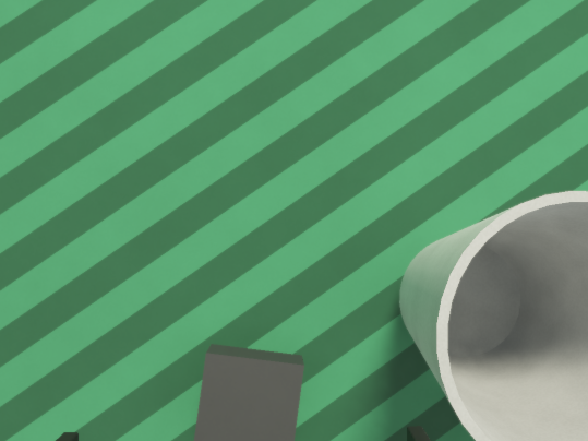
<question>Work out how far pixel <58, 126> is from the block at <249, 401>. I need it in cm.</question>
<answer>14.6</answer>
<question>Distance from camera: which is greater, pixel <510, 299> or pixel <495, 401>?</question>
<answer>pixel <510, 299></answer>
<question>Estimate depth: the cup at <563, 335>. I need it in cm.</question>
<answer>24.4</answer>
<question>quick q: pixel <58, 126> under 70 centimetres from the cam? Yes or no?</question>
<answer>yes</answer>
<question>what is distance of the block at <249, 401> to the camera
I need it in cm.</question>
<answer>25.9</answer>
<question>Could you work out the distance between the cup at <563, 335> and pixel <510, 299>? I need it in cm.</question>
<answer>3.9</answer>
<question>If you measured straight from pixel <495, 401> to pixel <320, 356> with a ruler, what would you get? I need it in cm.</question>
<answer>8.3</answer>
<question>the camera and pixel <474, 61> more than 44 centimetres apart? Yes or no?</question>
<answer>no</answer>
